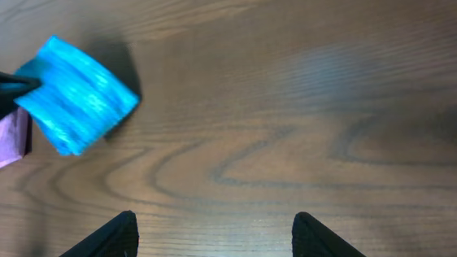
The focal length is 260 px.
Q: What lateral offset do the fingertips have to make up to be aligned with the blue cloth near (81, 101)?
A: 18.1 centimeters left.
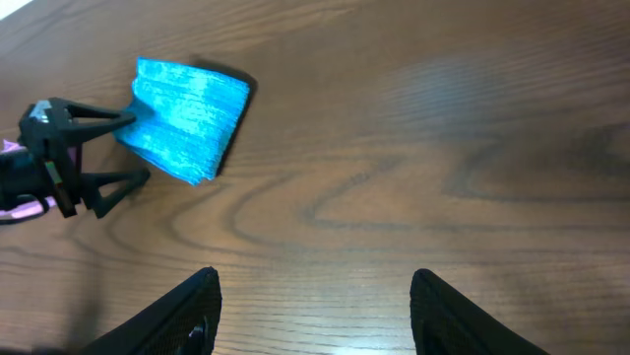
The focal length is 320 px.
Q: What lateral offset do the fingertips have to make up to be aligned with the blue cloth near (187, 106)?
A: 14.5 centimeters left.
